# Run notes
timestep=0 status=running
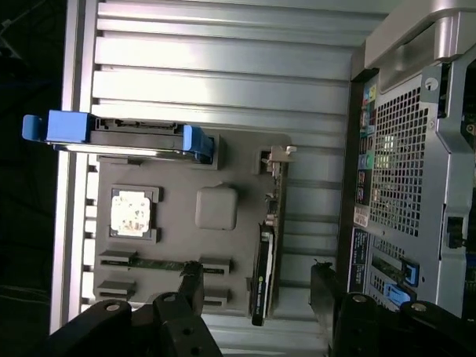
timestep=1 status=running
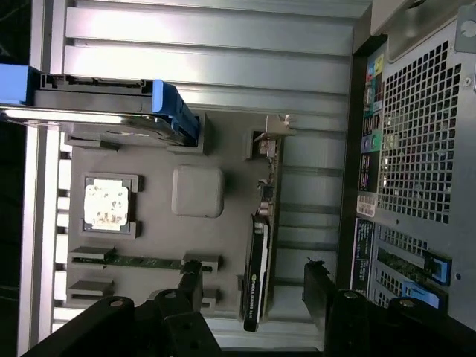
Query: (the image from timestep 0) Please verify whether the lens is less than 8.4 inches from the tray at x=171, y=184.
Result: No
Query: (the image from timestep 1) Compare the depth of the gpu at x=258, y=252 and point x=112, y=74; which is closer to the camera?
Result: The gpu at x=258, y=252
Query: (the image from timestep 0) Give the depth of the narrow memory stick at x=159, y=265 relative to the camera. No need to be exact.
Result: 13 inches
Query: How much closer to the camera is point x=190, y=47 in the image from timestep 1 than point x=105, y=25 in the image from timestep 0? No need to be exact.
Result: 2 inches
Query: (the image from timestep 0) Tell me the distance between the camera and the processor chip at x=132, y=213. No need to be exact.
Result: 14 inches
